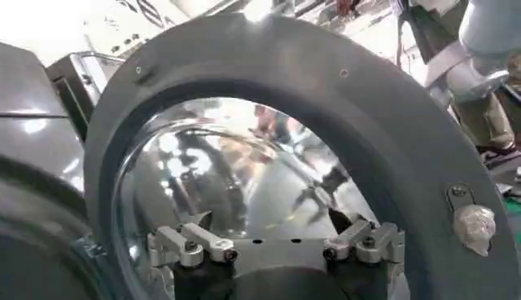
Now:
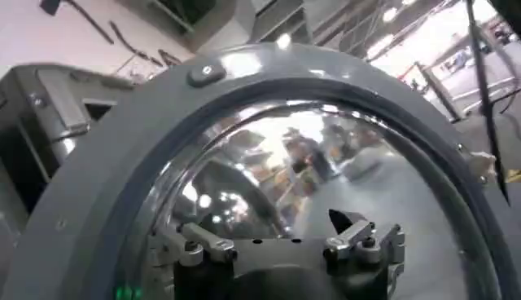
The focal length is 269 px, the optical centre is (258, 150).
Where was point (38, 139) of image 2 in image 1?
[85, 105]
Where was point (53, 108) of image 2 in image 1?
[94, 84]
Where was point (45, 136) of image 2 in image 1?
[90, 104]
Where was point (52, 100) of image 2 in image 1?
[93, 79]
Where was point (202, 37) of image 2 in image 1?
out of view
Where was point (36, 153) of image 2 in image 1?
[83, 114]
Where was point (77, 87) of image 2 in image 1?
[106, 69]
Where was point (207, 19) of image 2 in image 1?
out of view
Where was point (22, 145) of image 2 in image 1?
[73, 107]
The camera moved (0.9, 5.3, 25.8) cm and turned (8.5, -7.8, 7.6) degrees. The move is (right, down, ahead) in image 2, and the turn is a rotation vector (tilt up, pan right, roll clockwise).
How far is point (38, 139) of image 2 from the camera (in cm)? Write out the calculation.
In image 1: (85, 105)
Lens distortion: small
Corrected for the turn = (85, 105) rotated by (-8.5, 7.8, -7.6) degrees = (132, 166)
Shift in x = 132 − 38 = 94 px
Pixels from centre = 132 − 258 = -126 px
Depth = (focal length × move right − pixels from centre × move ahead) ÷ shift = (269 × 0.9 − (-126) × 25.8) ÷ 94 = (242.1 − (-3250.8)) ÷ 94 = 3492.9 ÷ 94 = 37.2 cm
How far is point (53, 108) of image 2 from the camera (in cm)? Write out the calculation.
In image 1: (94, 84)
Lens distortion: small
Corrected for the turn = (94, 84) rotated by (-8.5, 7.8, -7.6) degrees = (139, 146)
Shift in x = 139 − 53 = 86 px
Pixels from centre = 139 − 258 = -119 px
Depth = (focal length × move right − pixels from centre × move ahead) ÷ shift = (269 × 0.9 − (-119) × 25.8) ÷ 86 = (242.1 − (-3070.2)) ÷ 86 = 3312.3 ÷ 86 = 38.5 cm
